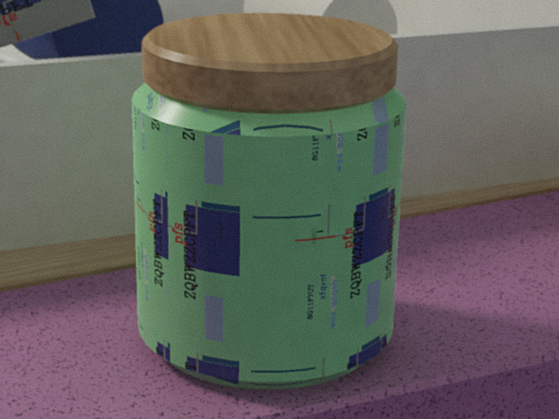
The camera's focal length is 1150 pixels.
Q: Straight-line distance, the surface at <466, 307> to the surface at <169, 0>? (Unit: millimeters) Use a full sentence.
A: Measured in 3D, the distance from the surface at <466, 307> to the surface at <169, 0> is 506 millimetres.
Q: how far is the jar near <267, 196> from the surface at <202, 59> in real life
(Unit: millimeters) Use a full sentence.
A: A straight line from the surface at <202, 59> to the jar near <267, 196> would be 44 millimetres long.
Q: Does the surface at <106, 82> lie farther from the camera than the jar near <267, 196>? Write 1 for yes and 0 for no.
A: 1
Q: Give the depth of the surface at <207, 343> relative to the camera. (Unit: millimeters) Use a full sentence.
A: The photo places the surface at <207, 343> at a depth of 355 millimetres.
